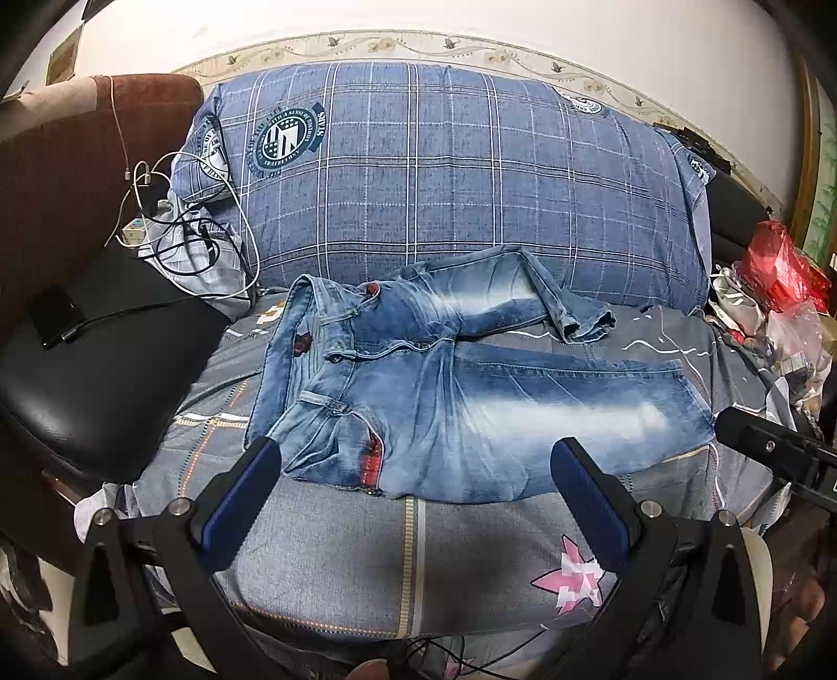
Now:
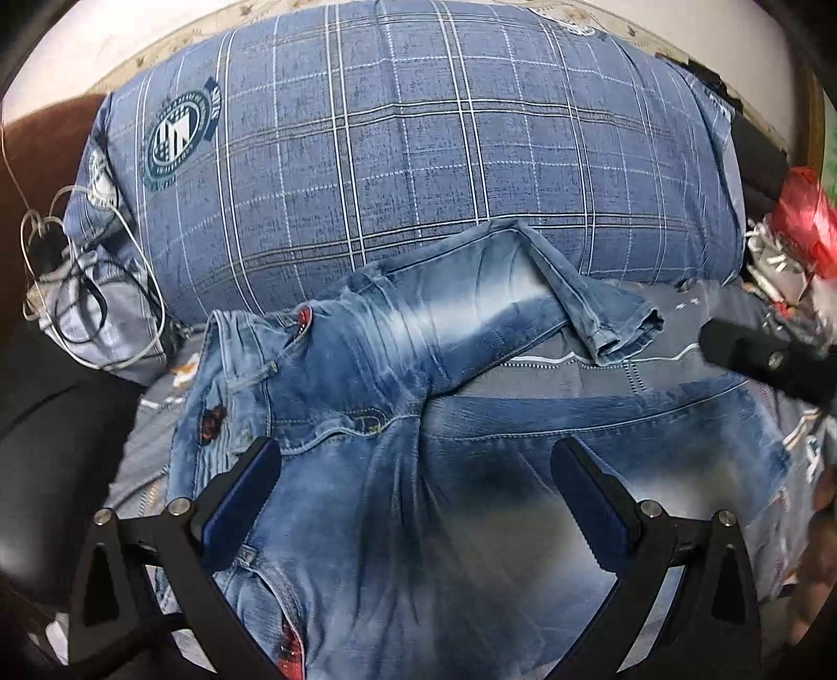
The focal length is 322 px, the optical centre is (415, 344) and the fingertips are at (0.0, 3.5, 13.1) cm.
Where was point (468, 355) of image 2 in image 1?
[481, 321]
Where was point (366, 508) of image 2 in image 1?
[421, 384]
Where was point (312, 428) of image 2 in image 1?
[384, 346]
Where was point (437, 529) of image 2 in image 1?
[462, 401]
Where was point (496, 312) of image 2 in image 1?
[500, 303]
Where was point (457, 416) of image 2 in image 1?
[473, 351]
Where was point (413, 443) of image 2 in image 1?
[451, 353]
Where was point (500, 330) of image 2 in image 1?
[502, 311]
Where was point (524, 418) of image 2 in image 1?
[513, 358]
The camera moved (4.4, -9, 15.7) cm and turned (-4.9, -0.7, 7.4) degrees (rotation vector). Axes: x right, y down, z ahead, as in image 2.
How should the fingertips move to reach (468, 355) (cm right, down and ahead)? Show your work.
Match in image 1: (481, 321)
Lens distortion: small
Without the rotation = (481, 321) rotated by (4.9, 0.7, -7.4) degrees = (480, 284)
Parallax in y = 284 - 355 = -71 px
Pixels from centre = 284 - 344 = -60 px
Depth = (focal length × move down - pixels from centre × move ahead) / parallax = (322 × (-9) - (-60) × 15.7) / (-71) = (-2898 - (-942)) / (-71) = -1956 / (-71) = 27.5 cm
Right of the camera = (x - centre x) × depth / focal length = (468 - 415) × 27.5 / 322 = 4.5 cm
Down from the camera = (y - centre y) × depth / focal length = (355 - 344) × 27.5 / 322 = 0.9 cm
From the fingertips = (right, down, depth) - fingertips = (4.5, 0.9, 27.5) - (0.0, 3.5, 13.1) = (4.5, -2.6, 14.4) cm
Between the fingers? no
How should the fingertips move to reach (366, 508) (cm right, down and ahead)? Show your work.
Match in image 1: (421, 384)
Lens distortion: too large to triangulate
Estimated depth ≈ 17.7 cm
Right of the camera ≈ -3.0 cm
Down from the camera ≈ 10.1 cm
From the fingertips = (right, down, depth) - fingertips = (-3.0, 10.1, 17.7) - (0.0, 3.5, 13.1) = (-3.0, 6.6, 4.6) cm
Between the fingers? no
